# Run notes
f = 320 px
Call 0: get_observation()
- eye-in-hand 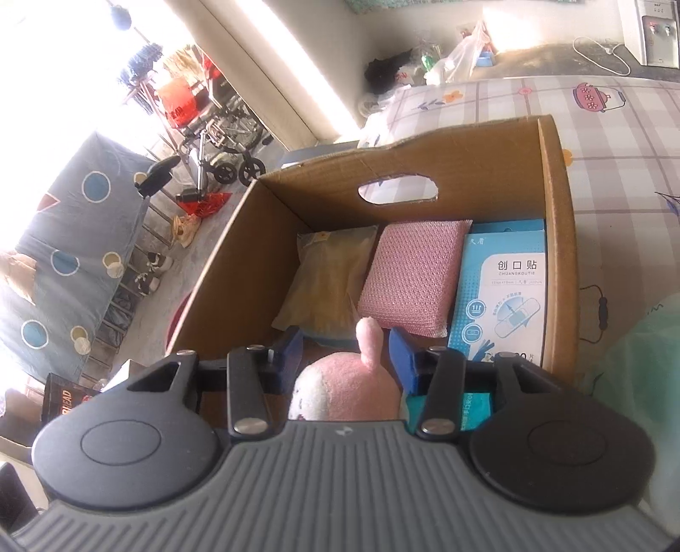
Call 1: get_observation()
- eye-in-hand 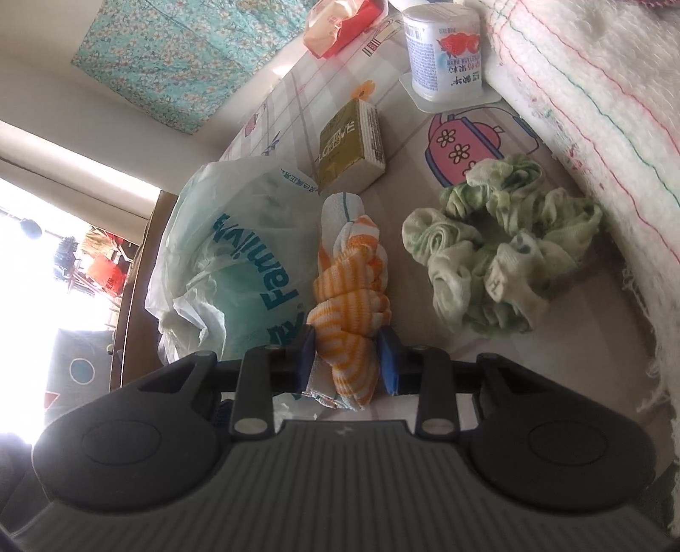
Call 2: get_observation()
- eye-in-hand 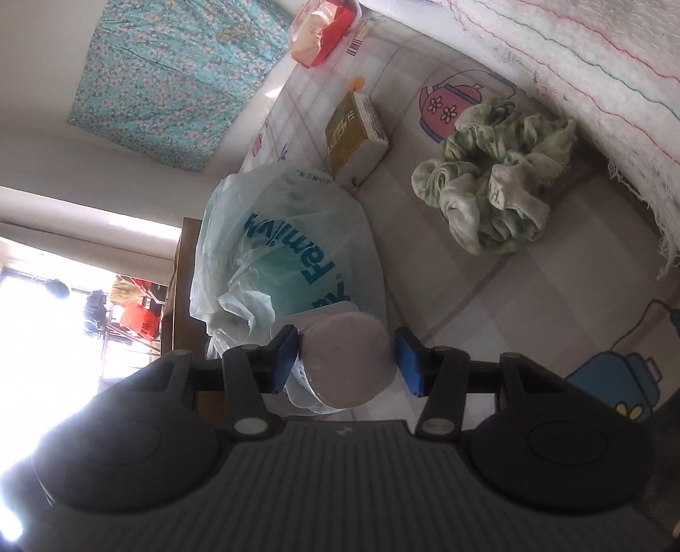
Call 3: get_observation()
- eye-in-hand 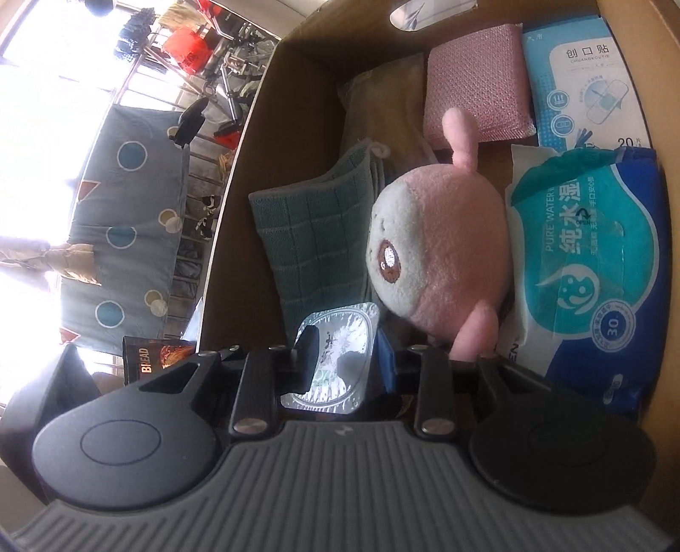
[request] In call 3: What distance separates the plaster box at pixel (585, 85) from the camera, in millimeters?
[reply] ~142 millimeters
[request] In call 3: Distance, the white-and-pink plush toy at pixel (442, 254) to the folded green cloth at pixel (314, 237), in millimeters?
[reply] ~129 millimeters
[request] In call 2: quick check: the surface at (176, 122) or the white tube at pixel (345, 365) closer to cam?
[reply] the white tube at pixel (345, 365)
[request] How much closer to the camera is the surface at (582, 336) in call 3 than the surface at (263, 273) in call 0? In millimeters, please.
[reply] 194 millimeters
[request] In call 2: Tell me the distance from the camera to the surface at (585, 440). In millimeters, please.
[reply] ~42 millimeters
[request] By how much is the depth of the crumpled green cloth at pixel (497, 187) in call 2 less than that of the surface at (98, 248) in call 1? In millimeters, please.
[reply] 2209 millimeters
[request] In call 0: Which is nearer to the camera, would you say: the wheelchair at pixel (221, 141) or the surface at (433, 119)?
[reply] the surface at (433, 119)
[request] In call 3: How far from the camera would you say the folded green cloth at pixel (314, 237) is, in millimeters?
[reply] ~255 millimeters
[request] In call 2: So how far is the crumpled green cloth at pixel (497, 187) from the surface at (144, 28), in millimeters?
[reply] ~2076 millimeters
